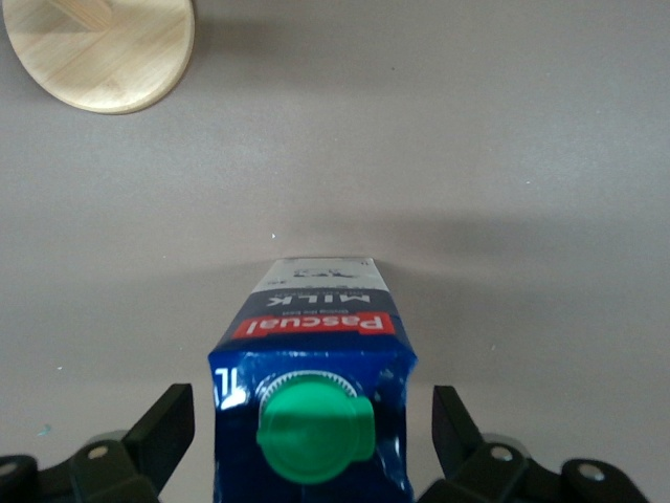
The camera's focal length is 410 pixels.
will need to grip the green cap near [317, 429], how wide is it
3.5 cm

